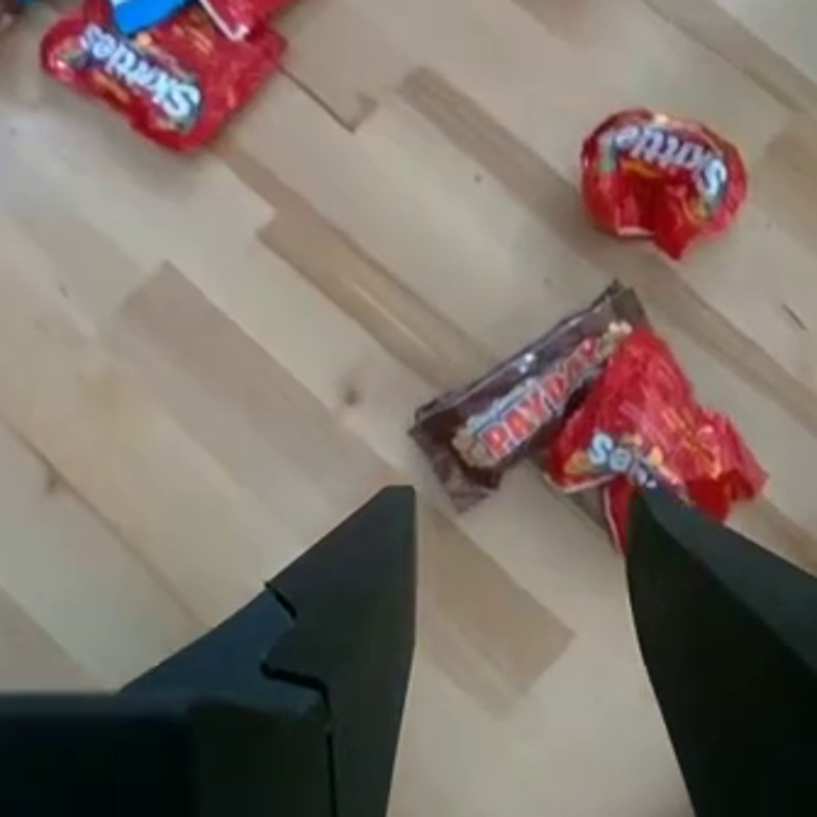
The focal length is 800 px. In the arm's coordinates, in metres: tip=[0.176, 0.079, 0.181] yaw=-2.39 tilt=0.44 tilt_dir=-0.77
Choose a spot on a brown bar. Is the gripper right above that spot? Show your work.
Brown bar: pixel (520, 403)
Spot straight below the gripper: (507, 483)
Gap right in the picture ≈ 0.005 m
Gap up in the picture ≈ 0.028 m
Picture right, in the arm's axes = (cos(yaw), sin(yaw)) = (cos(-2.39), sin(-2.39)) = (-0.731, -0.683)
Picture up, in the arm's axes = (-sin(yaw), cos(yaw)) = (0.683, -0.731)
Move = gap right × picture right + gap up × picture up = 0.005 × (-0.731, -0.683) + 0.028 × (0.683, -0.731) = (0.015, -0.024) m
New position = tip + move = (0.176, 0.079) + (0.015, -0.024) = (0.191, 0.055) m
Distance to move = √(0.015² + (-0.024)²) = 0.028 m
Lined up (within 0.02 m)? 0.028 ≥ 0.02, so no
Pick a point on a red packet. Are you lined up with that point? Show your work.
Red packet: pixel (654, 442)
Spot straight below the gripper: (507, 483)
Gap right in the picture ≈ 0.052 m
Gap up in the picture ≈ 0.014 m
Picture right, in the arm's axes = (cos(yaw), sin(yaw)) = (cos(-2.39), sin(-2.39)) = (-0.731, -0.683)
Picture up, in the arm's axes = (-sin(yaw), cos(yaw)) = (0.683, -0.731)
Move = gap right × picture right + gap up × picture up = 0.052 × (-0.731, -0.683) + 0.014 × (0.683, -0.731) = (-0.028, -0.046) m
New position = tip + move = (0.176, 0.079) + (-0.028, -0.046) = (0.148, 0.033) m
Distance to move = √((-0.028)² + (-0.046)²) = 0.054 m
Lined up (within 0.02 m)? 0.054 ≥ 0.02, so no
